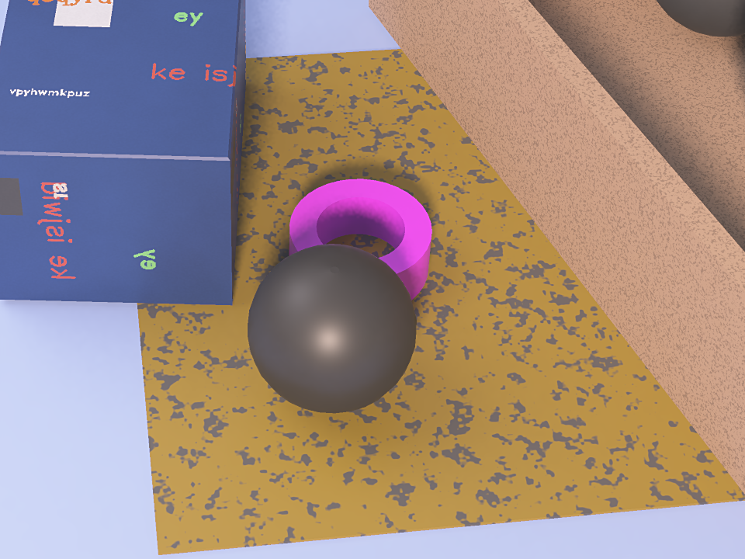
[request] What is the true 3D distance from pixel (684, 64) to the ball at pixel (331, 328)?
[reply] 24.4 centimeters
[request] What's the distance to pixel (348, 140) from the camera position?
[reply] 75.9 centimeters
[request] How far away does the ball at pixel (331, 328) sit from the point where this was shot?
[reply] 62.3 centimeters
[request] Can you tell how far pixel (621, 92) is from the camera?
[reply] 78.1 centimeters
